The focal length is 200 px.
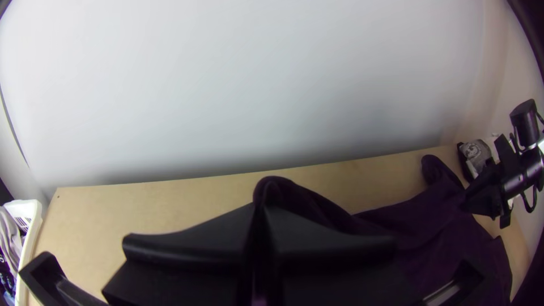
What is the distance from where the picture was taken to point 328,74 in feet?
1.123

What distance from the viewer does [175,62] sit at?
11.09 inches

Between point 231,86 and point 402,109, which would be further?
point 402,109

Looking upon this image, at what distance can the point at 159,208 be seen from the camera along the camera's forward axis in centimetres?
24.3

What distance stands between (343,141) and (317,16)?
302 mm

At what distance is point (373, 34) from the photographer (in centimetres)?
29.4

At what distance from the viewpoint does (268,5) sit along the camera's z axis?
0.248 metres

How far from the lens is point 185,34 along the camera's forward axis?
0.838ft

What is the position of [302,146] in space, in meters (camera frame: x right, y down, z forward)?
(0.101, -0.024, 0.441)

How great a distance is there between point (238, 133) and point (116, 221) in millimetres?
279

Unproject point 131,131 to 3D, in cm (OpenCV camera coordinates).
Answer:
(-26.0, -5.3, 33.7)

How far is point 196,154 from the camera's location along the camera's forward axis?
40.2 cm

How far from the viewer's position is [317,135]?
0.429 m

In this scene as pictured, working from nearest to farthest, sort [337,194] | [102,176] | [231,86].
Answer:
1. [337,194]
2. [231,86]
3. [102,176]

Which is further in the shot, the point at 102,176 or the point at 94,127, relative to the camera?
the point at 102,176

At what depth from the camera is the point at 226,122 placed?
1.220 feet

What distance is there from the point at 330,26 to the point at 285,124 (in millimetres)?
222

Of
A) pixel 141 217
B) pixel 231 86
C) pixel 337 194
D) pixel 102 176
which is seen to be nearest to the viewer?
pixel 141 217

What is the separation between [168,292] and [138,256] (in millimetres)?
12

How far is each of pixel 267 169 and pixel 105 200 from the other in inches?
13.88

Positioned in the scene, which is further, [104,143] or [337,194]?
[104,143]

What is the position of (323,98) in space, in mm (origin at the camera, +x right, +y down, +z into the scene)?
(135, -120, 376)

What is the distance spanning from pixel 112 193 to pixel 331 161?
0.495m
